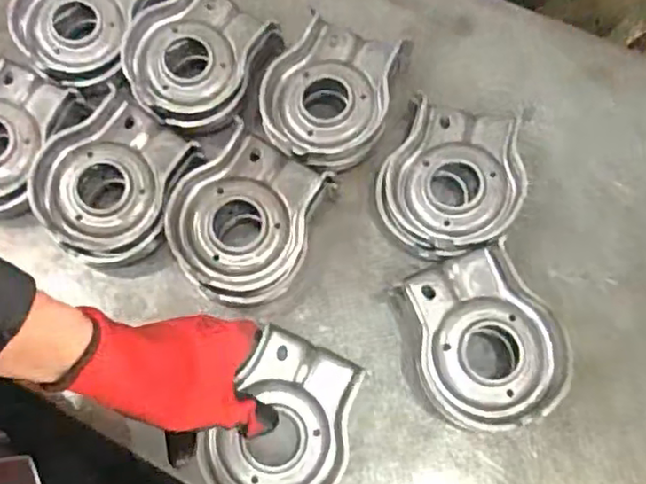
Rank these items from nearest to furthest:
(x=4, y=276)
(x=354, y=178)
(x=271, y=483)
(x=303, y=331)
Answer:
(x=4, y=276) → (x=271, y=483) → (x=303, y=331) → (x=354, y=178)

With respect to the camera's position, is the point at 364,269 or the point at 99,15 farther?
the point at 99,15

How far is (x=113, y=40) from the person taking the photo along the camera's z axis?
559 mm

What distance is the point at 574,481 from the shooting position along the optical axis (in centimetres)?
44.9

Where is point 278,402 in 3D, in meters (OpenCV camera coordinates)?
(-0.032, 0.116, 0.449)

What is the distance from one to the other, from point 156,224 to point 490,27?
1.139 feet

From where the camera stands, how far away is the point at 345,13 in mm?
598

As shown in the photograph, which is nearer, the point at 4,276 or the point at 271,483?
the point at 4,276

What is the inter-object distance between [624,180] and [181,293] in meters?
0.377

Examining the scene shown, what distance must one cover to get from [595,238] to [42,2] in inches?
20.45

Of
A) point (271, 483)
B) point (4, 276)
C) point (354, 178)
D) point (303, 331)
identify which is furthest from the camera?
point (354, 178)

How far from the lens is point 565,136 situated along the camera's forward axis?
1.719 feet

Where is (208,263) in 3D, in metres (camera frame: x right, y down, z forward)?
(-0.089, 0.017, 0.479)

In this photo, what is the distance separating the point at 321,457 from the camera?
17.48 inches

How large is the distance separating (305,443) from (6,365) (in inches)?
8.51

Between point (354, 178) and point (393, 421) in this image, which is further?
point (354, 178)

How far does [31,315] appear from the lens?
1.000 ft

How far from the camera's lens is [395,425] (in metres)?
0.461

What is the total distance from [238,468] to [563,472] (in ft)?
0.767

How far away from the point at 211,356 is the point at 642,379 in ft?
1.022

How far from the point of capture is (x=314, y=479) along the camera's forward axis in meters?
0.441

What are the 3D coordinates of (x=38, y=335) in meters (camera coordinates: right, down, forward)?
(-0.141, 0.047, 0.307)

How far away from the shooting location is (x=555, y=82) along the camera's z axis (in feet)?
1.781
